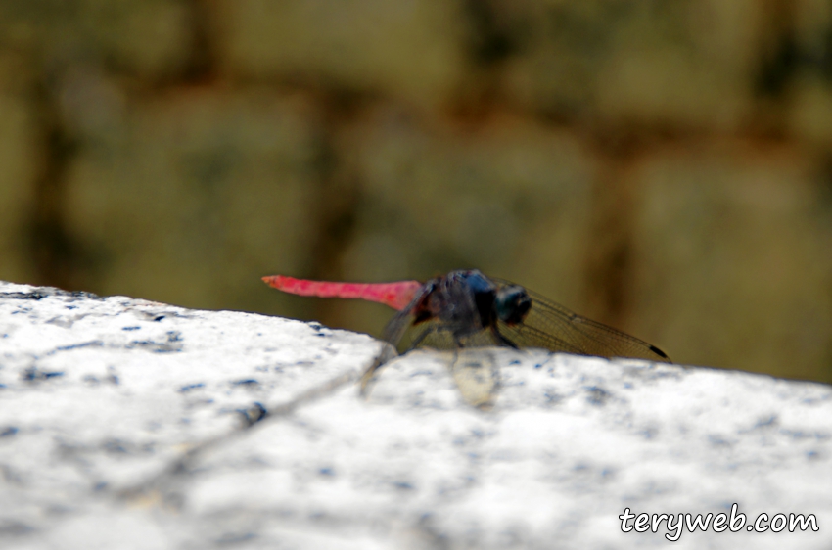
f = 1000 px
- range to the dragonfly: 14 cm
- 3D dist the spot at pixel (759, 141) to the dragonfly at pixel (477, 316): 9 cm
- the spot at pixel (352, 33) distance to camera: 21 cm
